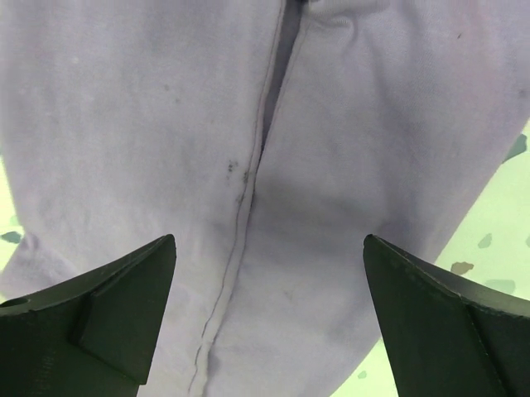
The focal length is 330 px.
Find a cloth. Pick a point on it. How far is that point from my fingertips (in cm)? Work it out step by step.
Where the fingertips would meet: at (268, 242), depth ≈ 14.9 cm
Cloth: at (133, 105), depth ≈ 15.7 cm
Ahead = object depth − fingertip depth = 15.7 − 14.9 = 0.8 cm
Right of the fingertips ≈ -6.6 cm
Down from the fingertips ≈ -6.6 cm
Total distance = √(ahead² + right² + down²) = √(0.8² + (-6.6)² + (-6.6)²) = 9.4 cm
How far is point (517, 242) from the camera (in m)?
0.154
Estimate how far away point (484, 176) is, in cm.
14.4
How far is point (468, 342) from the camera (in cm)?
7.0
